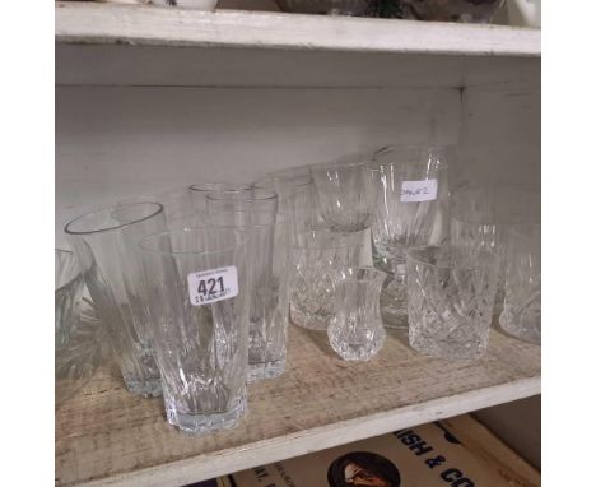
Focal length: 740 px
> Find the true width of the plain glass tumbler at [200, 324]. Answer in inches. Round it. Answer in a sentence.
From the image, the width of the plain glass tumbler at [200, 324] is estimated at 3 inches.
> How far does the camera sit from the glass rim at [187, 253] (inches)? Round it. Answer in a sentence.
The distance from the camera to the glass rim at [187, 253] is 20 inches.
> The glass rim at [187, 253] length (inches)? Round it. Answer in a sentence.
The longest visible dimension of the glass rim at [187, 253] is 3 inches.
